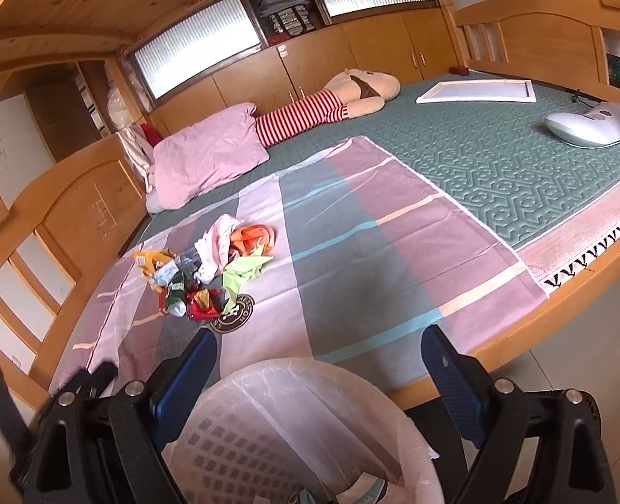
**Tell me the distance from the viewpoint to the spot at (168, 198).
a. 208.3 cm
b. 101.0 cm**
b

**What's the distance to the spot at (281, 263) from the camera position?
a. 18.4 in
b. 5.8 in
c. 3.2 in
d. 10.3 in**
a

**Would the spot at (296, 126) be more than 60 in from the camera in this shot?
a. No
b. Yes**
a

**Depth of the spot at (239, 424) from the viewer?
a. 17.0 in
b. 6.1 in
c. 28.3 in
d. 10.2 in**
d

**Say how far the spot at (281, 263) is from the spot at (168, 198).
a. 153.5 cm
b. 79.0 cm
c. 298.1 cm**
b

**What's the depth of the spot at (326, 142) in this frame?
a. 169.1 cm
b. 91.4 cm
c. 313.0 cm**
b

